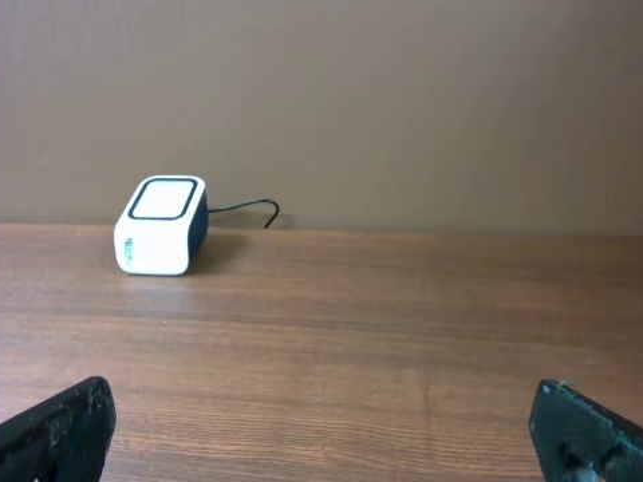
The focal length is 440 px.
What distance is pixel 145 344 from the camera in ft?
1.317

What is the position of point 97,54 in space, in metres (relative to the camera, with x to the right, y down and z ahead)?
(-0.296, -0.246, 0.569)

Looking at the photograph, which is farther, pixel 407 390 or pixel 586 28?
pixel 586 28

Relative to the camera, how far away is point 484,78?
539mm

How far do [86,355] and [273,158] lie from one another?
341mm

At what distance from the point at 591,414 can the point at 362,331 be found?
0.348 metres

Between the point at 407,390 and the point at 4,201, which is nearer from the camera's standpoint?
the point at 407,390

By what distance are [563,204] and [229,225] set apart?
478mm

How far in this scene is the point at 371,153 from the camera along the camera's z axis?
0.592 meters

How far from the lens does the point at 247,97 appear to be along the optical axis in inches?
22.67

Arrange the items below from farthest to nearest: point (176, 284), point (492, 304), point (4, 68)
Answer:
point (4, 68) → point (176, 284) → point (492, 304)

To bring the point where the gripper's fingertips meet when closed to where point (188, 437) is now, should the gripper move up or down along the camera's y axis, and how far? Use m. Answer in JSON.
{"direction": "down", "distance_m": 0.105}

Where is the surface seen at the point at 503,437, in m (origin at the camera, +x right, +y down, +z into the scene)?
(0.129, 0.139, 0.307)

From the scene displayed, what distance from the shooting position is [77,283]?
50.1 cm

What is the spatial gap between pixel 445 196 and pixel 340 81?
0.213m

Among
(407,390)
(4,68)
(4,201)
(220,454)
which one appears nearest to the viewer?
(220,454)

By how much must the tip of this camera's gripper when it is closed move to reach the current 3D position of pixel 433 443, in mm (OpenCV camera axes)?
(78, 107, 206)

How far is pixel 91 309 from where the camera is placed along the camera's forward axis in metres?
0.452

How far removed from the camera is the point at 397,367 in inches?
14.62

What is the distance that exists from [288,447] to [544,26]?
53.3 cm

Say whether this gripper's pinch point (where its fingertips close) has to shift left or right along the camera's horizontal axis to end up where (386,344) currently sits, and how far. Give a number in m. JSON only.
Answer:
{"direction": "right", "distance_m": 0.060}

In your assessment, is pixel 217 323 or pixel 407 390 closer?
pixel 407 390

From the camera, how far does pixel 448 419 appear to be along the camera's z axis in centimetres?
32.0

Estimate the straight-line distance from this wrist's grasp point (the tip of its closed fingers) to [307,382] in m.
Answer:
0.275

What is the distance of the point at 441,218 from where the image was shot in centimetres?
62.3

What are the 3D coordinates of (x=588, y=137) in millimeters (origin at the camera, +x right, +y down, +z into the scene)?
(346, -134, 557)

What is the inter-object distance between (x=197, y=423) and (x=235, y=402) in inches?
1.25
